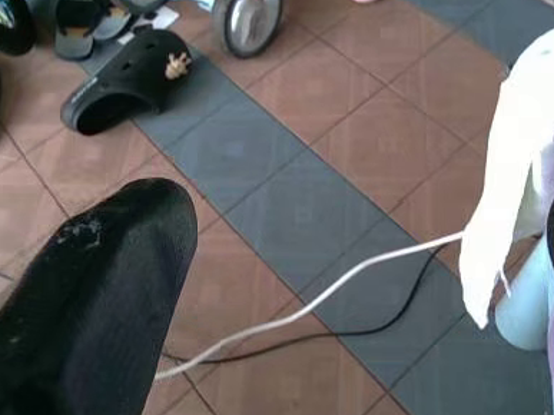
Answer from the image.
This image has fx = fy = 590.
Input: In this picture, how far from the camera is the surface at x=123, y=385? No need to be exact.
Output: 76 millimetres
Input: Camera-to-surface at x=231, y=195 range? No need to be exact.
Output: 996 millimetres
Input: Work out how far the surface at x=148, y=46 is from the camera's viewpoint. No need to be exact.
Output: 1068 millimetres
